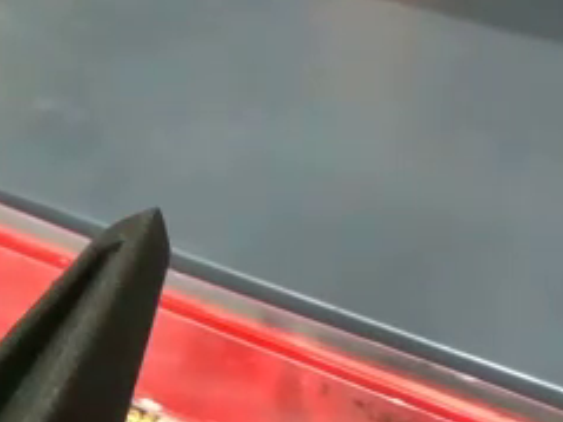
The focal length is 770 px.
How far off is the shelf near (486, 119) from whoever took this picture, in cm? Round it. about 22 cm
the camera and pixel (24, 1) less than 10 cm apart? no
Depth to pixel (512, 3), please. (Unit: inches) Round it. about 10 in
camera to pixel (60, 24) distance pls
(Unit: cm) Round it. about 27 cm
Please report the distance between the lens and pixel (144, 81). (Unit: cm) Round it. about 24 cm
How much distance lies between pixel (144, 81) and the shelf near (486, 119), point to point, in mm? about 103 mm
